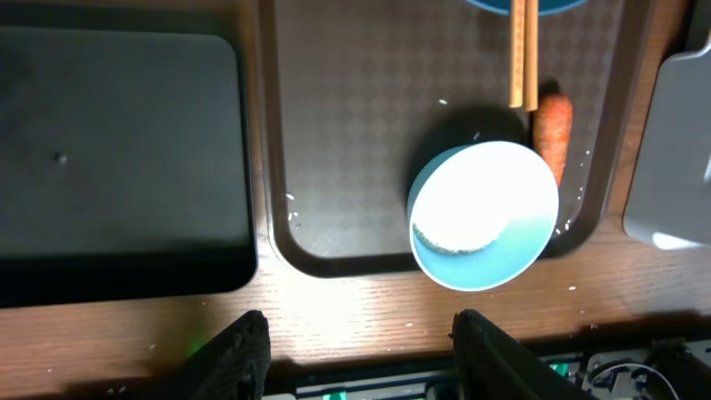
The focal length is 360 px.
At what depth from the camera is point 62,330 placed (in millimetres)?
293

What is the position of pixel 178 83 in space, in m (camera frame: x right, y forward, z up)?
(-0.124, 0.247, 0.080)

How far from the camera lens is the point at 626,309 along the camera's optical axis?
39.6cm

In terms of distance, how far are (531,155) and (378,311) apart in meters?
0.192

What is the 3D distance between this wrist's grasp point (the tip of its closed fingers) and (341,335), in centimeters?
26.4

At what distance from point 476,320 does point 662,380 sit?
44.0 cm

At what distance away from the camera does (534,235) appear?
0.294 metres

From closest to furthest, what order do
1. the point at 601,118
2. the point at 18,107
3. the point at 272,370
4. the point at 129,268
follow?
the point at 18,107, the point at 129,268, the point at 601,118, the point at 272,370

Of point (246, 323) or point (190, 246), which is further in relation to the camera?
point (190, 246)

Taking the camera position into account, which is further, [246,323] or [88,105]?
[88,105]

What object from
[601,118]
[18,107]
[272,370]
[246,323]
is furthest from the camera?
[272,370]

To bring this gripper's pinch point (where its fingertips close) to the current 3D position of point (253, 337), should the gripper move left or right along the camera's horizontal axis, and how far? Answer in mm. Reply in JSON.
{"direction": "left", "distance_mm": 23}

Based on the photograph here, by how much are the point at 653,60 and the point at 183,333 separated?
1.537ft

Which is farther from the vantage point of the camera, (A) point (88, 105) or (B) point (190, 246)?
(B) point (190, 246)

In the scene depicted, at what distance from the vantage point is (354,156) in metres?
0.284

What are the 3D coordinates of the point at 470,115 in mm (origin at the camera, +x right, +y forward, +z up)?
(90, 290, 69)

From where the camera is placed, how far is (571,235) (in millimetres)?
341

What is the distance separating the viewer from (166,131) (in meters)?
0.255

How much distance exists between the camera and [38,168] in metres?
0.249

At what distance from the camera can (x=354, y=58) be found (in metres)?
0.261

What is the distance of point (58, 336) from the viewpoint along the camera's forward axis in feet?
0.964

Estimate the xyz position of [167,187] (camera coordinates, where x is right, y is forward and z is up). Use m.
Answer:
(-0.142, 0.268, 0.010)

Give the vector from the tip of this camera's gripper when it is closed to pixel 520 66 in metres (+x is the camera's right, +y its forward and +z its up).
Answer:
(0.100, 0.123, 0.116)

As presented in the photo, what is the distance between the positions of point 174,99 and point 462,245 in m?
0.255

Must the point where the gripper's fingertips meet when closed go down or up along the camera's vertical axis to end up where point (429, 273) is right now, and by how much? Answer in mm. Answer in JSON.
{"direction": "down", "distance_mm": 22}

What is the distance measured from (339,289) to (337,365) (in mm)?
85

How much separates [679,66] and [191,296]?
0.426 metres
